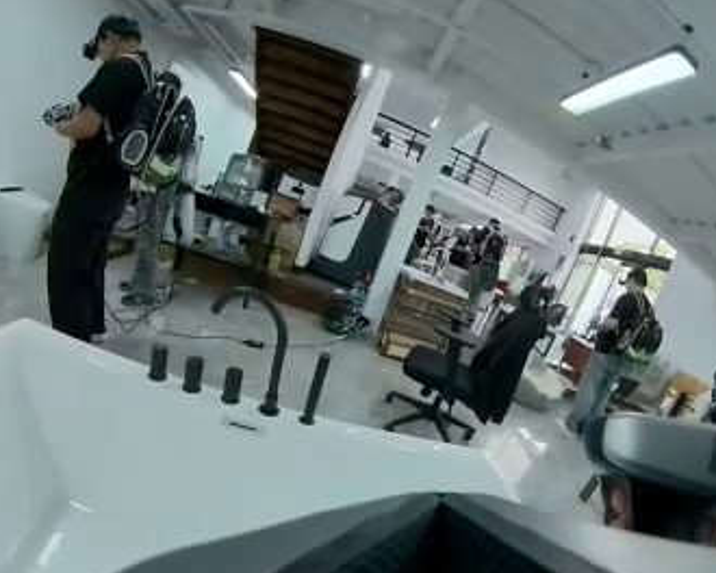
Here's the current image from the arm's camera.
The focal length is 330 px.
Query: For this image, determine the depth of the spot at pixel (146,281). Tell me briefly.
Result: About 2.17 m.
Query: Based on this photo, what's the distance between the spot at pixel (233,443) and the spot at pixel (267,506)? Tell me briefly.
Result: Approximately 0.16 m.
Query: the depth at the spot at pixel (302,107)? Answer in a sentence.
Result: I'd say 3.91 m.
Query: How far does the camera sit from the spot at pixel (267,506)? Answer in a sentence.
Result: The spot at pixel (267,506) sits about 0.54 m away.
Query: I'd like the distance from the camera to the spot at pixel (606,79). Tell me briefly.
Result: Approximately 1.41 m.
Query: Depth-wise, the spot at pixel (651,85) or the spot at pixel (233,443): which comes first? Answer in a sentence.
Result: The spot at pixel (233,443) is closest.
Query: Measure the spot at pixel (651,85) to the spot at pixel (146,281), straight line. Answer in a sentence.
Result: It's about 3.26 m.
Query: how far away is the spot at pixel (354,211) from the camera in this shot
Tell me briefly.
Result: Close to 3.41 m.
